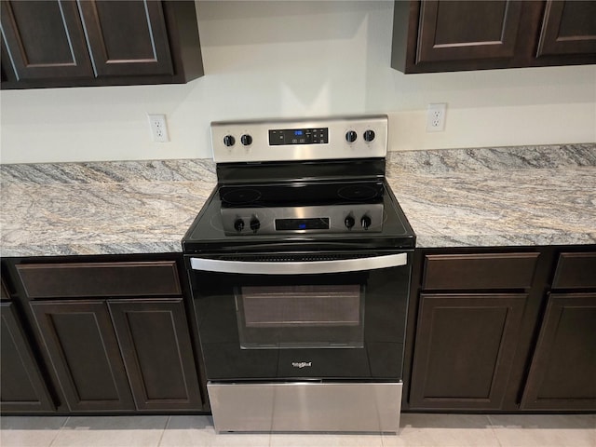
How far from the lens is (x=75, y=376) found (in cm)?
154

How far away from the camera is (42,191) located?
5.65ft

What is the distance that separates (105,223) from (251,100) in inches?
29.6

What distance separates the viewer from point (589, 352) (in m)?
1.42

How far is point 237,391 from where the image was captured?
152cm

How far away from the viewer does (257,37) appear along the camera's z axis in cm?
156

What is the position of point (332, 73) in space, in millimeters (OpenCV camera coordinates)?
(140, -604, 1607)

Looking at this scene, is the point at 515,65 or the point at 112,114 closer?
the point at 515,65

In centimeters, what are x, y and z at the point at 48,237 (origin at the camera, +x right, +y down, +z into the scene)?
(-82, 5, 131)

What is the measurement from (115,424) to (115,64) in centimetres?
145

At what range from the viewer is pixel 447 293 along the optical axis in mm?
1329

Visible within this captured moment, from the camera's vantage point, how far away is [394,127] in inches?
66.2

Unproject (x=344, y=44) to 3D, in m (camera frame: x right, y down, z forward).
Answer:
(0.18, -0.70, 1.56)

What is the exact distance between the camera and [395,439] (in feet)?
5.28

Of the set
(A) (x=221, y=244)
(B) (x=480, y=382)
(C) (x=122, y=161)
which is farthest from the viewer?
(C) (x=122, y=161)

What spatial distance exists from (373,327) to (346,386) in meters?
0.28

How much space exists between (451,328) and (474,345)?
0.12 meters

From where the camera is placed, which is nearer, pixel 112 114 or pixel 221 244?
pixel 221 244

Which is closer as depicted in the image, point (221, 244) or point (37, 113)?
point (221, 244)

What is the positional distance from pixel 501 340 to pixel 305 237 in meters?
0.79

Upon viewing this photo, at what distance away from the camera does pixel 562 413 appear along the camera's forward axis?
5.43ft

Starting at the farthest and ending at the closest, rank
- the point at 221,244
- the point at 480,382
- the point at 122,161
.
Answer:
the point at 122,161
the point at 480,382
the point at 221,244

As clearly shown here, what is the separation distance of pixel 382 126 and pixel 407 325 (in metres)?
0.77
